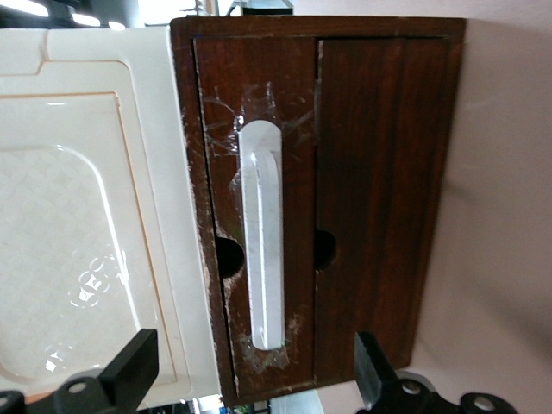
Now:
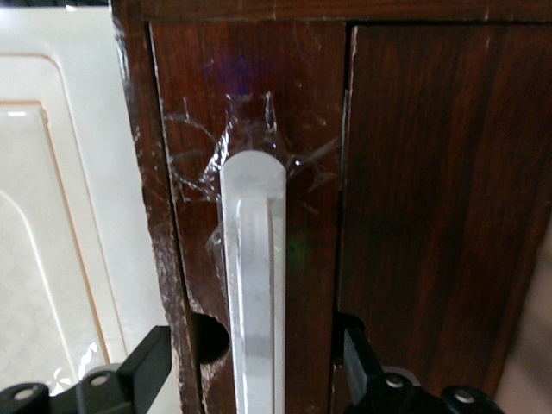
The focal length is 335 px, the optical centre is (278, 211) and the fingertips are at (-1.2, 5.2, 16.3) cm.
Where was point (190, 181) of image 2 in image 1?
[218, 142]
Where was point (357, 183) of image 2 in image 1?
[326, 139]
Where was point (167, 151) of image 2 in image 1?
[204, 122]
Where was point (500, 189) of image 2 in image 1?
[414, 140]
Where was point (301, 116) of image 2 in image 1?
[289, 96]
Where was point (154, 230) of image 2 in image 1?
[194, 178]
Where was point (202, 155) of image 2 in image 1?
[226, 124]
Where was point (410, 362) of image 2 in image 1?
[366, 265]
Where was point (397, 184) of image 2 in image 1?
[350, 139]
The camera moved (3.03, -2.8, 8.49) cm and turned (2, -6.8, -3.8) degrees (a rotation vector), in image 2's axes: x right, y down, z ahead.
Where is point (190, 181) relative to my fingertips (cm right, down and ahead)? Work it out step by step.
Same point in image 1: (218, 142)
Lens distortion: small
Corrected for the turn = (218, 142) rotated by (-2, 6.8, 3.8) degrees = (263, 152)
Shift in x = 263 − 190 = 73 px
Pixels from centre = 263 − 278 = -15 px
Depth = (focal length × move right − pixels from centre × move ahead) / shift = (335 × 3.03 − (-15) × 8.49) / 73 = (1015.05 − (-127.35)) / 73 = 1142.4 / 73 = 15.6 cm
Right of the camera = (x − centre x) × depth / focal length = (190 − 278) × 15.6 / 335 = -4.1 cm
Down from the camera = (y − centre y) × depth / focal length = (181 − 211) × 15.6 / 335 = -1.4 cm
Offset = (right, down, depth) − fingertips = (-4.1, -1.4, 15.6) − (-1.2, 5.2, 16.3) = (-2.9, -6.6, -0.7) cm
Would closing now pinch that exact spot? no
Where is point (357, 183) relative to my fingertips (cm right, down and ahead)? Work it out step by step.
Same point in image 1: (326, 139)
Lens distortion: small
Corrected for the turn = (326, 139) rotated by (-2, 6.8, 3.8) degrees = (371, 154)
Shift in y = 154 − 183 = -29 px
Pixels from centre = 154 − 211 = -57 px
Depth = (focal length × move down − pixels from centre × move ahead) / shift = (335 × (-2.8) − (-57) × 8.49) / (-29) = (-938 − (-483.93)) / (-29) = -454.07 / (-29) = 15.7 cm
Right of the camera = (x − centre x) × depth / focal length = (357 − 278) × 15.7 / 335 = 3.7 cm
Down from the camera = (y − centre y) × depth / focal length = (183 − 211) × 15.7 / 335 = -1.3 cm
Offset = (right, down, depth) − fingertips = (3.7, -1.3, 15.7) − (-1.2, 5.2, 16.3) = (4.9, -6.5, -0.6) cm
Would closing now pinch that exact spot? no
